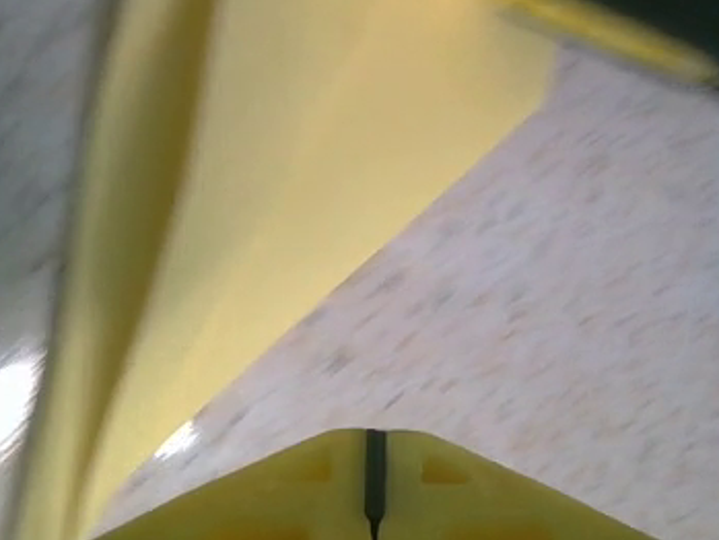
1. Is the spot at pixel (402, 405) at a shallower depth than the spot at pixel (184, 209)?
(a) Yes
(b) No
(b) No
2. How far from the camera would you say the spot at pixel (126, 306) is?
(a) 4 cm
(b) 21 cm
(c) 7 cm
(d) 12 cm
(d) 12 cm
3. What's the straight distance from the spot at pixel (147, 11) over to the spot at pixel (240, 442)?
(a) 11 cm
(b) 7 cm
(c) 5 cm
(b) 7 cm
